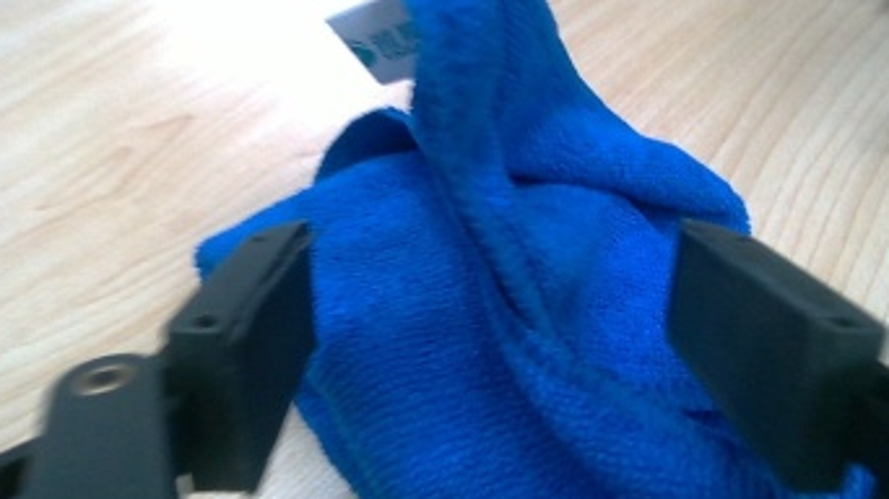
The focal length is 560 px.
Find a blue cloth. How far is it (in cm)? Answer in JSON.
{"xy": [510, 414], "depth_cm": 10.6}
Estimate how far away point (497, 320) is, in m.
0.10
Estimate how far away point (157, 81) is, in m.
0.23
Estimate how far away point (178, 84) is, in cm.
23.0
